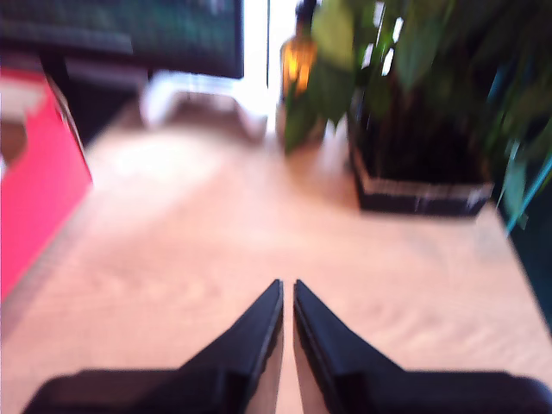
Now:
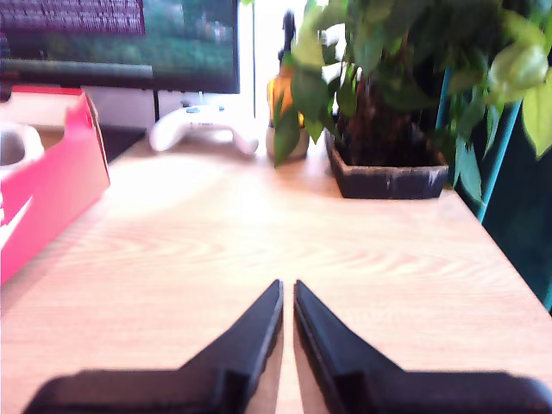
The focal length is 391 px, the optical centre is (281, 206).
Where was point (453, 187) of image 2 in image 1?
[492, 203]
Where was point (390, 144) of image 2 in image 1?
[424, 143]
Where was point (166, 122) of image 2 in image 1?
[160, 89]
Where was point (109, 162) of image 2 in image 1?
[91, 142]
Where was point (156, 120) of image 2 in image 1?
[148, 78]
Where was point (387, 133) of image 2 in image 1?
[423, 131]
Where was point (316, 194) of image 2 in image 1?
[330, 202]
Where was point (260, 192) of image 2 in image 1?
[266, 199]
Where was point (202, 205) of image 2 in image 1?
[197, 218]
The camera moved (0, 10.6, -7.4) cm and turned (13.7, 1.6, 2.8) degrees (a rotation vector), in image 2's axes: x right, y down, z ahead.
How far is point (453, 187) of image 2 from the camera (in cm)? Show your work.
Same point in image 1: (492, 203)
Lens distortion: small
Corrected for the turn = (492, 203) rotated by (-13.7, -1.6, -2.8) degrees = (485, 287)
Disparity in y = 287 - 187 = 100 px
Pixels from centre = 287 - 206 = 81 px
Depth = (focal length × move down - pixels from centre × move ahead) / disparity = (391 × 10.6 - 81 × (-7.4)) / 100 = (4144.6 - (-599.4)) / 100 = 4744 / 100 = 47.4 cm
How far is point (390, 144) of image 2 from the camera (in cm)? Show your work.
Same point in image 1: (424, 143)
Lens distortion: small
Corrected for the turn = (424, 143) rotated by (-13.7, -1.6, -2.8) degrees = (409, 231)
Disparity in y = 231 - 144 = 87 px
Pixels from centre = 231 - 206 = 25 px
Depth = (focal length × move down - pixels from centre × move ahead) / disparity = (391 × 10.6 - 25 × (-7.4)) / 87 = (4144.6 - (-185)) / 87 = 4329.6 / 87 = 49.8 cm
